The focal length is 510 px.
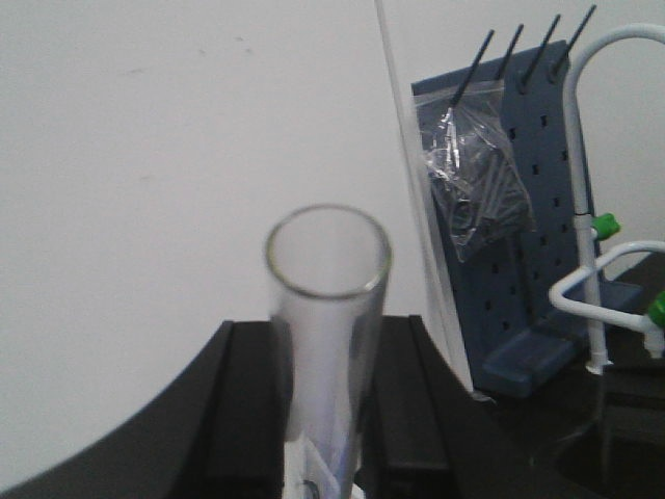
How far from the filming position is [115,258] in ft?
1.993

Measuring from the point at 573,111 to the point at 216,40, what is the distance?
537 millimetres

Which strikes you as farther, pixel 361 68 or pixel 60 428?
pixel 361 68

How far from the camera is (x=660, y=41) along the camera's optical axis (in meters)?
0.651

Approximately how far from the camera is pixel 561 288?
80.6 centimetres

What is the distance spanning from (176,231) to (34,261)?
0.514 ft

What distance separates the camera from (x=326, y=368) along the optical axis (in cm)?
9.4

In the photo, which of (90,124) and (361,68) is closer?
(90,124)

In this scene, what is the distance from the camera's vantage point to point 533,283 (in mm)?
995

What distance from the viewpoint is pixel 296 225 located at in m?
0.107

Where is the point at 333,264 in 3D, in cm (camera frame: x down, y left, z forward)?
(0.7, -0.3, 9.7)

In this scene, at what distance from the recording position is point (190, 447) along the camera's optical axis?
72 millimetres

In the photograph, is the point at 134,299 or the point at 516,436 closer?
the point at 134,299

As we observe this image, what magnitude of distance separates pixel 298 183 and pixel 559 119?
0.581 meters

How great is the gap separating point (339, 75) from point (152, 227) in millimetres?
350

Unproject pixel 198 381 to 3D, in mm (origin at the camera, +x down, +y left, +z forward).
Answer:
(27, 21, 92)

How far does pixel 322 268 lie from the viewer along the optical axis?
96mm

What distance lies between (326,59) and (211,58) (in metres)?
0.177

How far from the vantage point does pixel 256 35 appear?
0.684 m

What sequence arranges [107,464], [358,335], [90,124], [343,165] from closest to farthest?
[107,464], [358,335], [90,124], [343,165]

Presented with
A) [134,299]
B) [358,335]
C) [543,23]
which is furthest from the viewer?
[543,23]

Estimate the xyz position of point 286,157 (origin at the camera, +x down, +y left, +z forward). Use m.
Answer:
(-0.101, 0.046, 0.723)

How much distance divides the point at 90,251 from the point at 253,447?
0.569 metres
